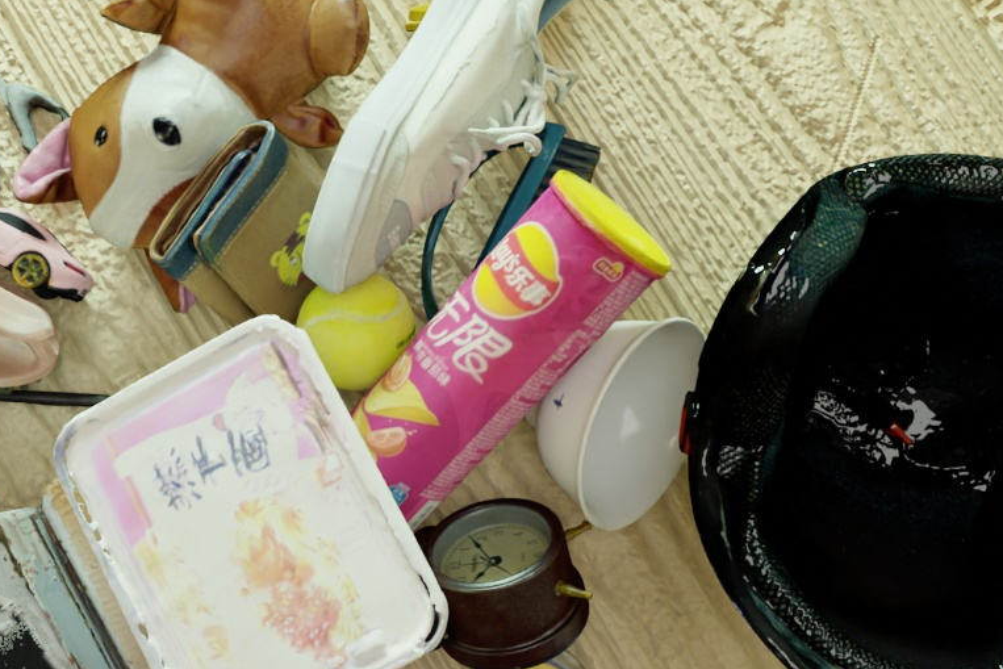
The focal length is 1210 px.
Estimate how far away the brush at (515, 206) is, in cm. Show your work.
Opposite edges: (421, 300), (598, 147)
Real span parallel to the image plane ≈ 13.0 cm
Span in pixels = √((598 − 421)² + (300 − 147)²) = 234 px
Distance = focal length × real span ÷ span in pixels = 1210 × 13.0 ÷ 234 = 67.2 cm
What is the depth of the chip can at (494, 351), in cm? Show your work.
Opposite edges: (626, 212), (377, 465)
Real span parallel to the image plane ≈ 17.9 cm
Span in pixels = √((626 − 377)² + (465 − 212)²) = 355 px
Distance = focal length × real span ÷ span in pixels = 1210 × 17.9 ÷ 355 = 61.0 cm
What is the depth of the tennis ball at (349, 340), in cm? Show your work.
Opposite edges: (312, 289), (375, 383)
Real span parallel to the image plane ≈ 6.1 cm
Span in pixels = √((375 − 312)² + (383 − 289)²) = 113 px
Distance = focal length × real span ÷ span in pixels = 1210 × 6.1 ÷ 113 = 65.3 cm
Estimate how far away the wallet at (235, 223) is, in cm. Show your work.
Opposite edges: (307, 150), (197, 302)
Real span parallel to the image plane ≈ 9.9 cm
Span in pixels = √((307 − 197)² + (302 − 150)²) = 188 px
Distance = focal length × real span ÷ span in pixels = 1210 × 9.9 ÷ 188 = 63.7 cm
